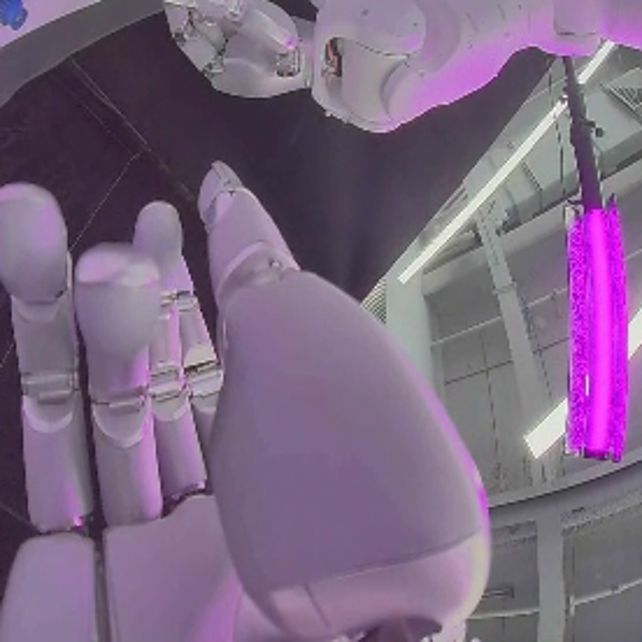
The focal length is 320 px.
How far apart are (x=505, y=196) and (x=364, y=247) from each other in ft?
8.944

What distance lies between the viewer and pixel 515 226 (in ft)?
10.335

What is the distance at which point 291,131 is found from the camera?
1002 mm

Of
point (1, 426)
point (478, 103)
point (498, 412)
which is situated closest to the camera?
point (1, 426)

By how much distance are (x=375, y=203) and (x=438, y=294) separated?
95.06 inches

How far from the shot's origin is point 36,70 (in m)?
0.196

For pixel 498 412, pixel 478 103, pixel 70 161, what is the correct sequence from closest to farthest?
pixel 70 161 → pixel 478 103 → pixel 498 412

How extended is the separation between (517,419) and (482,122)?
2040 millimetres

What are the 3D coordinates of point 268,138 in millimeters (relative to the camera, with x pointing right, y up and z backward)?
(-167, 500, -985)

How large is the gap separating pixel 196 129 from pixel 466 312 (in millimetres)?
2985

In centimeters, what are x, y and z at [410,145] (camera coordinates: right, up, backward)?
(37.2, 55.2, -116.2)

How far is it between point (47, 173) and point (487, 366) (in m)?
3.218

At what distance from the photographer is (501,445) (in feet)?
7.890

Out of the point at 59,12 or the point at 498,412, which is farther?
the point at 498,412

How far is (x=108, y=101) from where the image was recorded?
0.625 metres

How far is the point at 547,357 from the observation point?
2513 millimetres

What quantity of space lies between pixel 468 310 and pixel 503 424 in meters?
1.017

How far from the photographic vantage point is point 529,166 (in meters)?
2.928

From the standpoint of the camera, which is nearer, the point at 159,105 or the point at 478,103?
the point at 159,105

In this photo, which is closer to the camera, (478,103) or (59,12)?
(59,12)

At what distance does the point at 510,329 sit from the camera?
2175 millimetres

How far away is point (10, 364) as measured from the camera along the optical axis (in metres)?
0.471

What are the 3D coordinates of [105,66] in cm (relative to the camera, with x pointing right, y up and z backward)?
(-54.4, 54.1, -57.9)
